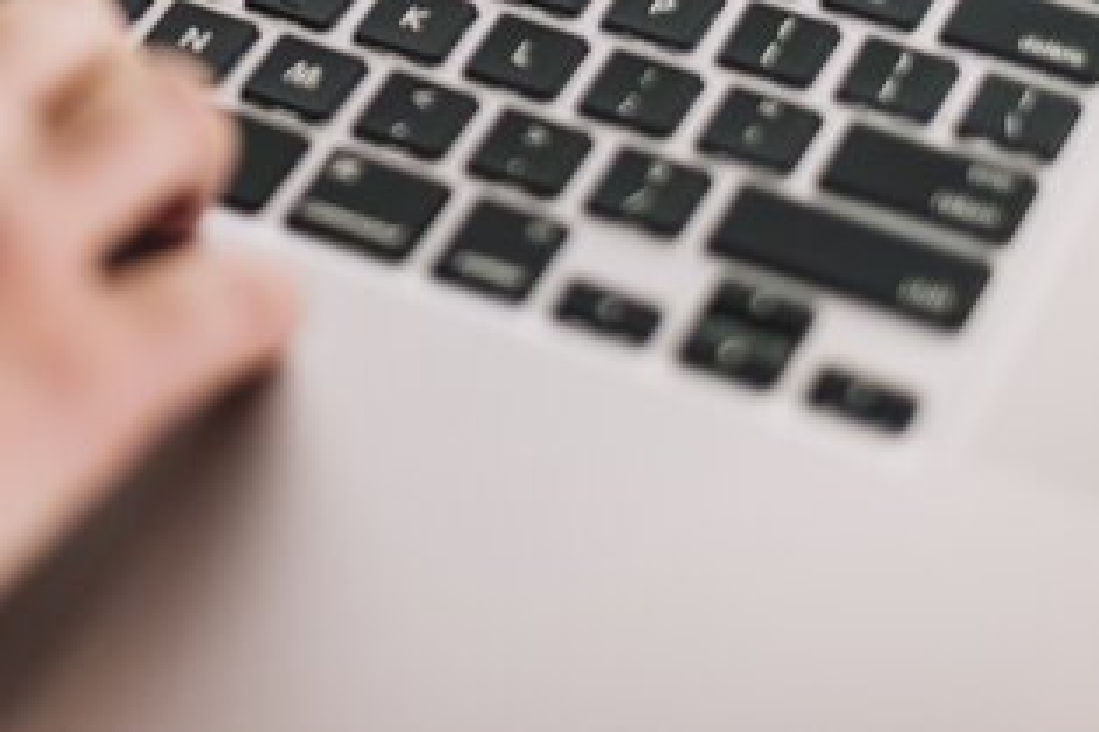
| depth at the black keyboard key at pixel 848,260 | 0.589 m. |
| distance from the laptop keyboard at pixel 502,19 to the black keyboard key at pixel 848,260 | 0.073 m. |
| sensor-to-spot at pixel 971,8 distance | 0.627 m. |
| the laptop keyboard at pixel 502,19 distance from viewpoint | 0.633 m. |
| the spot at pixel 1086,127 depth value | 0.610 m. |
